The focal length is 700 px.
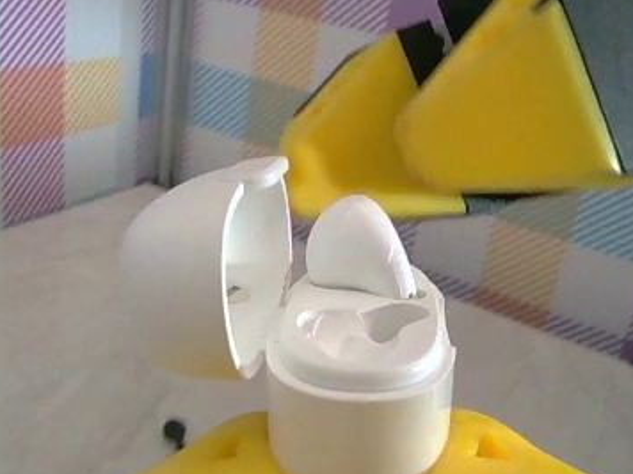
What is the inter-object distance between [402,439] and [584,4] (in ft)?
0.308

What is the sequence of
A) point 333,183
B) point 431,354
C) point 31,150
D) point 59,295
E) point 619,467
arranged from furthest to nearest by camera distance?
point 31,150
point 59,295
point 619,467
point 333,183
point 431,354

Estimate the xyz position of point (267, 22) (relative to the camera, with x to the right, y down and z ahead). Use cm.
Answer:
(-6.2, -27.3, 87.8)

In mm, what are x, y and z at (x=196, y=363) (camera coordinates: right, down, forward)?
(-13, 14, 78)

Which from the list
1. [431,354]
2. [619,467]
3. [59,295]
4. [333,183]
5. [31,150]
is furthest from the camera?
[31,150]

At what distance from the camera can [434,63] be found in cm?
20.4

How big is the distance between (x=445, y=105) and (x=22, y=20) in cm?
72.5

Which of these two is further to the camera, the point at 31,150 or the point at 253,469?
the point at 31,150

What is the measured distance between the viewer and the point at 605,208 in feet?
2.426

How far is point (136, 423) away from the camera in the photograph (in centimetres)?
52.0

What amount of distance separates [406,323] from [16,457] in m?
0.463

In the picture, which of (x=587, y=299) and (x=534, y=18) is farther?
(x=587, y=299)

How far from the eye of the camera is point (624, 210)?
0.731m

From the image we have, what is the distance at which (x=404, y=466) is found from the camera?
72mm

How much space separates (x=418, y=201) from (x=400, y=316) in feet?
0.377

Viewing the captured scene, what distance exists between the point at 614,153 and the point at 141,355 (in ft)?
1.714

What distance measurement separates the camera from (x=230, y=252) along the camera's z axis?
0.098m

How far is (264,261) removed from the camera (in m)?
0.102

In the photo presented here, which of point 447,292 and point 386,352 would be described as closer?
point 386,352

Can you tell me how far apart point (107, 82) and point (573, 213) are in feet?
1.914

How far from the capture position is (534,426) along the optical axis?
577 mm

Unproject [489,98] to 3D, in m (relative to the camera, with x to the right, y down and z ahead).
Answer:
(0.032, -0.026, 0.127)

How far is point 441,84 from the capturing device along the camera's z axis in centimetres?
13.0
